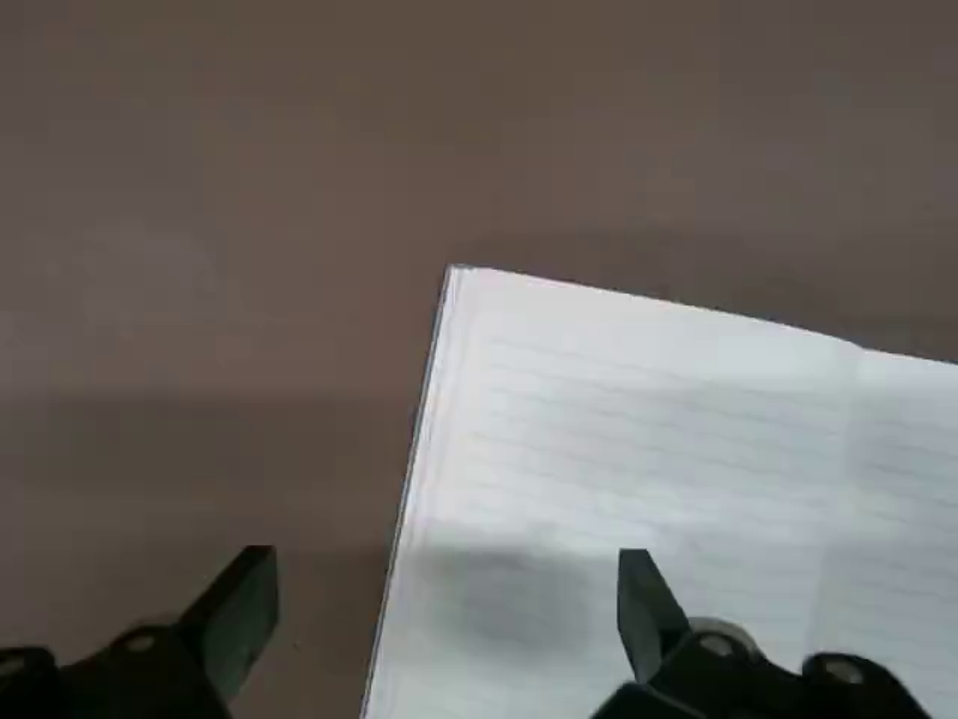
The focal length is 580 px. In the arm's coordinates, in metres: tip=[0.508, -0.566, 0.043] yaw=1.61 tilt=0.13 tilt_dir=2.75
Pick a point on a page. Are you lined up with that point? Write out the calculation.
Page: pixel (659, 450)
Where the gripper would land: (453, 513)
Error right in the image ≈ 0.070 m
Error up in the image ≈ 0.022 m
Image right, in the arm's axes = (cos(yaw), sin(yaw)) = (cos(1.61), sin(1.61)) = (-0.039, 0.999)
Image up, in the arm's axes = (-sin(yaw), cos(yaw)) = (-0.999, -0.039)
Move = error right * image right + error up * image up = 0.070 * (-0.039, 0.999) + 0.022 * (-0.999, -0.039) = (-0.025, 0.069) m
Goal = tip + move = (0.508, -0.566) + (-0.025, 0.069) = (0.483, -0.497) m
Distance to move = sqrt((-0.025)^2 + 0.069^2) = 0.073 m
Lined up (within 0.02 m)? 0.073 >= 0.02, so no
